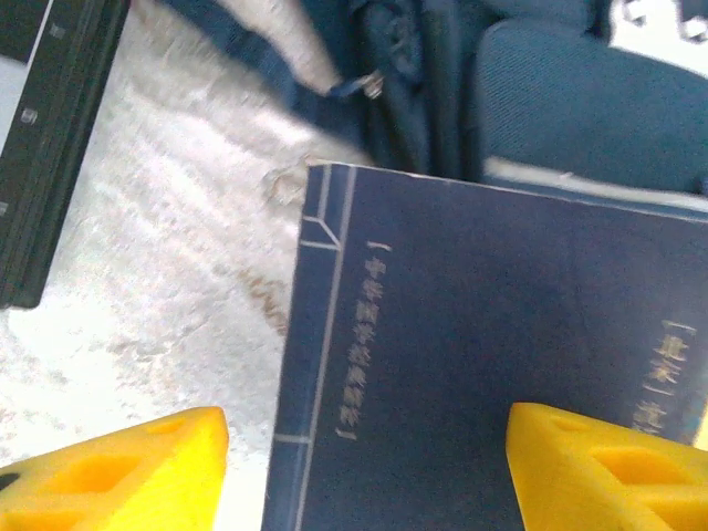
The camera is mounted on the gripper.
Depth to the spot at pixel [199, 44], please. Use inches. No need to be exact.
Maybe 10 in.
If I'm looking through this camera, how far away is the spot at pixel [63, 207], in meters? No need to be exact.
The depth is 0.21 m.
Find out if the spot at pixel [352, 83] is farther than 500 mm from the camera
Nope.
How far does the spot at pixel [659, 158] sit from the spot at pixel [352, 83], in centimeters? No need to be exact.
Approximately 23 cm.
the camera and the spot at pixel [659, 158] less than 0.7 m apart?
Yep.
